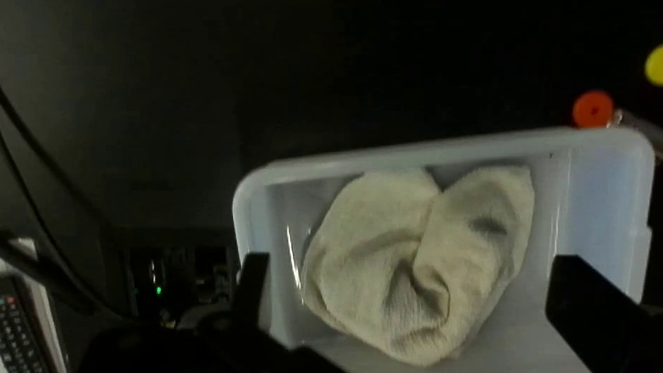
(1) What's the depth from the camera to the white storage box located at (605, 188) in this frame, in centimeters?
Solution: 48.9 centimeters
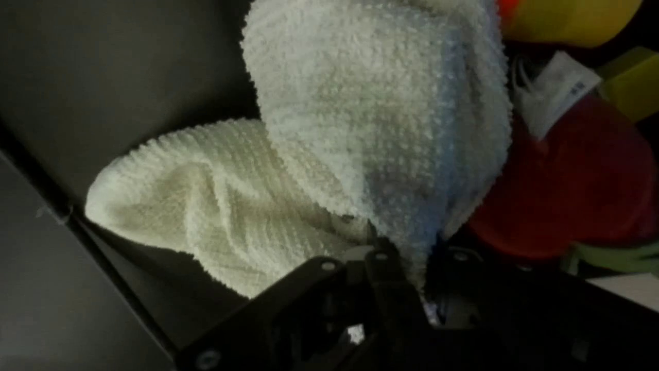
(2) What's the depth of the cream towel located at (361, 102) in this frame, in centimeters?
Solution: 14.3 centimeters
